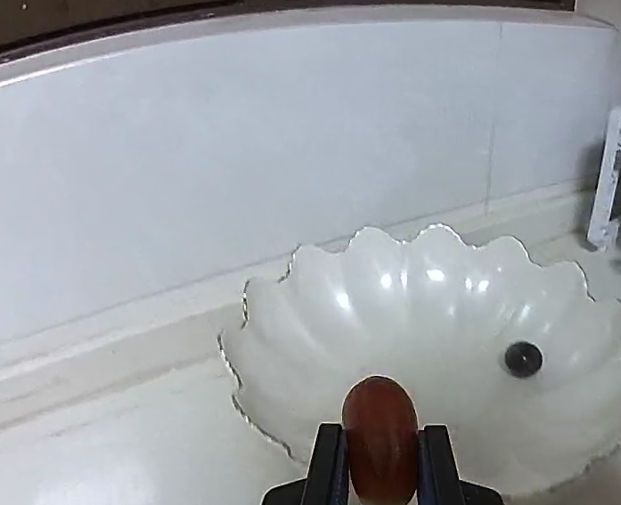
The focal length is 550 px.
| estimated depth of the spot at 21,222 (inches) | 13.6 |
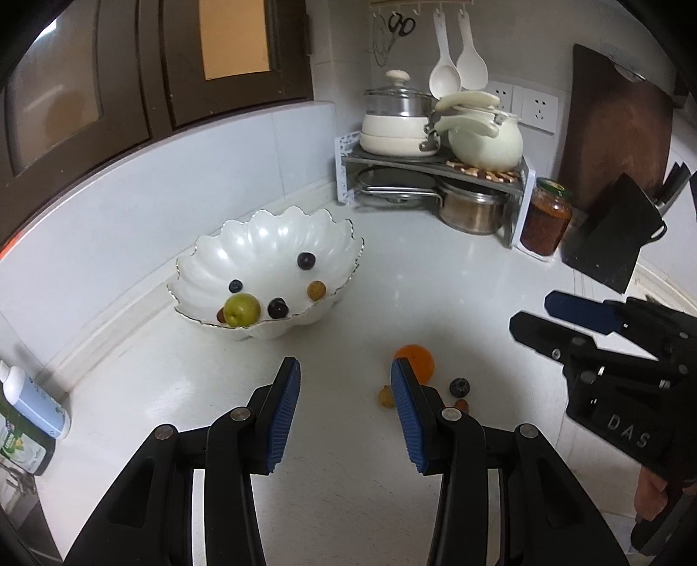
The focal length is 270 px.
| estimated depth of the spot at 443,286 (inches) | 15.3 |
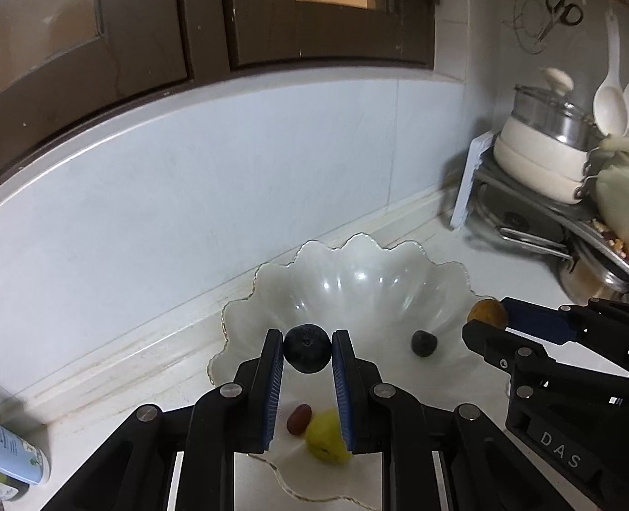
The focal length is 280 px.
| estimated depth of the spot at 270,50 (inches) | 9.4 |
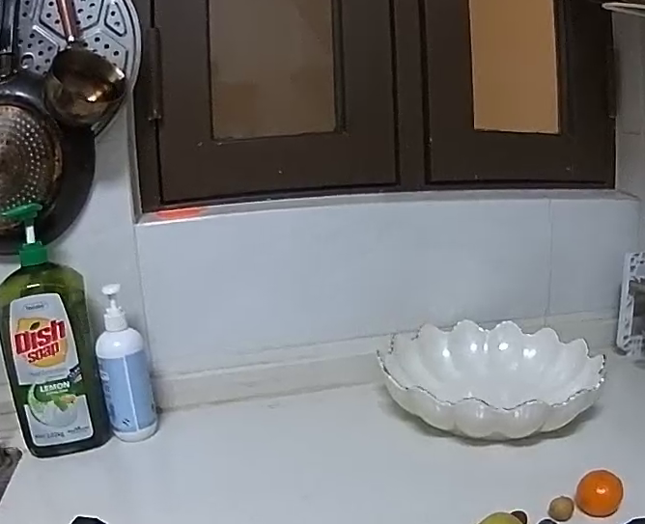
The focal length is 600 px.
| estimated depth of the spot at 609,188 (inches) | 37.1 |
